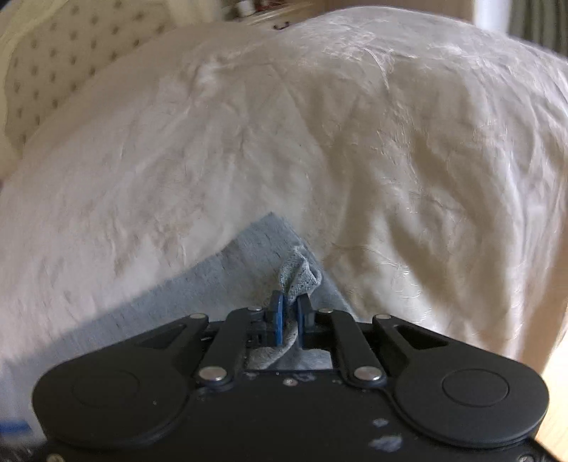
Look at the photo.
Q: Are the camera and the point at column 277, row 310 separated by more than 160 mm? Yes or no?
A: No
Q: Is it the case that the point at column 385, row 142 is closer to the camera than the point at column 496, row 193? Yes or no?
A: No
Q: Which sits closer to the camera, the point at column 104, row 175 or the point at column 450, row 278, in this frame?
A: The point at column 450, row 278
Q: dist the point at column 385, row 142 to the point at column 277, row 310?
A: 215 mm
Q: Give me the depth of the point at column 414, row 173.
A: 220 mm
